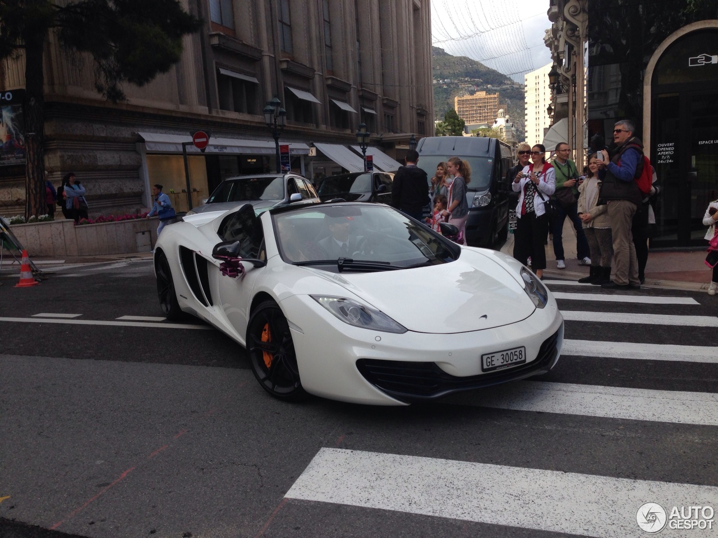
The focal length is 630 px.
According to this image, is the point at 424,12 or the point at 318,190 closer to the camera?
the point at 318,190

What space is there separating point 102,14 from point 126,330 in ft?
43.3

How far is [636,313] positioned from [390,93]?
1996 inches

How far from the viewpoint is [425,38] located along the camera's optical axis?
72188mm

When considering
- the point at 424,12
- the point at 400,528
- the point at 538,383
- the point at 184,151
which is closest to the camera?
the point at 400,528

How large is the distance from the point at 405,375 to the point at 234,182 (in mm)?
10281

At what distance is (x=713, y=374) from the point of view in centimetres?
470

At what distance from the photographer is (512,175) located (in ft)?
38.4

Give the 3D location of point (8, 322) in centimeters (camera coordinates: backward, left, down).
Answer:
(-748, 417, 64)

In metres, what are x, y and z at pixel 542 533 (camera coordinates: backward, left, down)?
(-2.69, -0.78, 1.13)

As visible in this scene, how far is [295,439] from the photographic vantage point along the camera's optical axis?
12.3 feet

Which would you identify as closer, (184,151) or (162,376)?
(162,376)

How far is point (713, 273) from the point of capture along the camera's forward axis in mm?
7629

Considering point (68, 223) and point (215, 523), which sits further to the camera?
point (68, 223)

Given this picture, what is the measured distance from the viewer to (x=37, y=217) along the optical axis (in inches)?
632

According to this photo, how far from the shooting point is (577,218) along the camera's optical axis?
1049 centimetres

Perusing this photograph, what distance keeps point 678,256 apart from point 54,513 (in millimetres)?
10158

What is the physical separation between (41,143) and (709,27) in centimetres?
1551

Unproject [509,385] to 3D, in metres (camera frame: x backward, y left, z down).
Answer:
(-4.50, -1.08, 0.83)

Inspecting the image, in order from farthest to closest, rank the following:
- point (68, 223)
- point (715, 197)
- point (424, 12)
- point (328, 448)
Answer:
point (424, 12), point (68, 223), point (715, 197), point (328, 448)

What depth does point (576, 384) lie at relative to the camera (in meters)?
4.54

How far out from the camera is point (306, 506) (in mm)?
2998

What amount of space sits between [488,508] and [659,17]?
1102 cm
